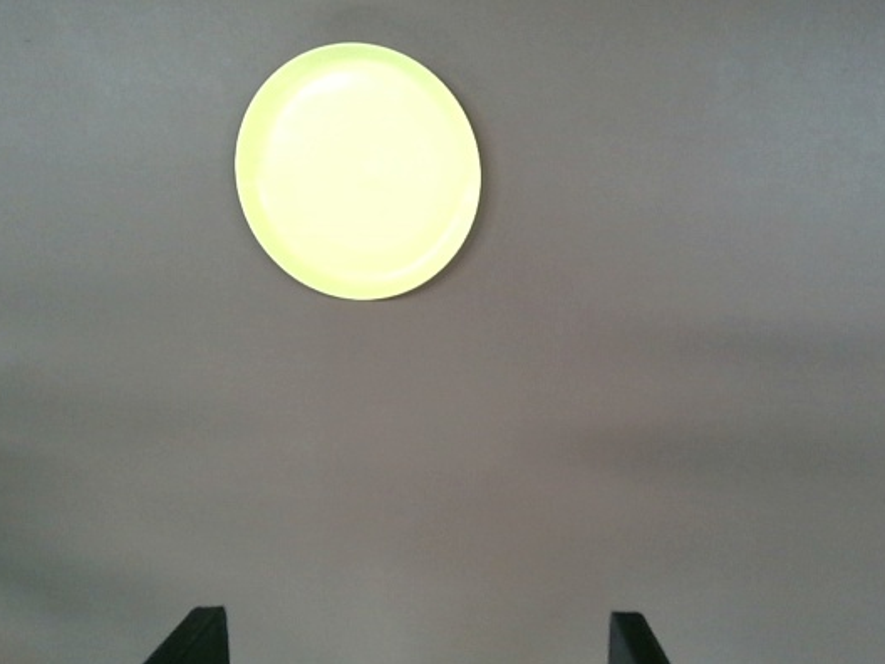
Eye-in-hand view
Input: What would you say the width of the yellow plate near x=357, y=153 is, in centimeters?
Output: I'd put it at 19 centimeters.
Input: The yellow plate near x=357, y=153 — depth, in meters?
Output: 0.50 meters, roughly.
